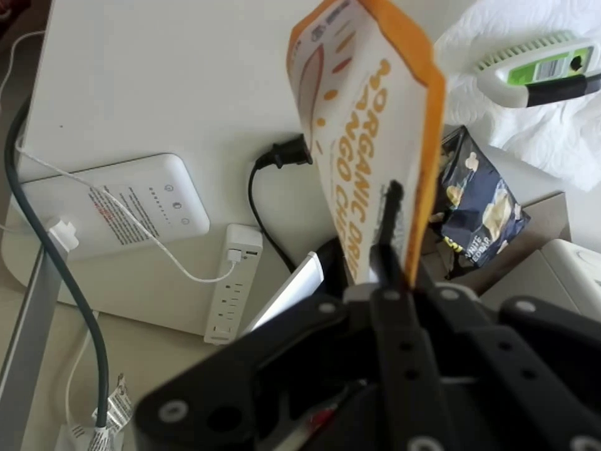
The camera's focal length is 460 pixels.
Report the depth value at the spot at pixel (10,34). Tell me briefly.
Roughly 748 millimetres from the viewpoint.
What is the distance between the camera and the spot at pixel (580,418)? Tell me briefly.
The spot at pixel (580,418) sits about 73 millimetres away.
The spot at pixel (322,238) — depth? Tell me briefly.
Looks like 552 millimetres.
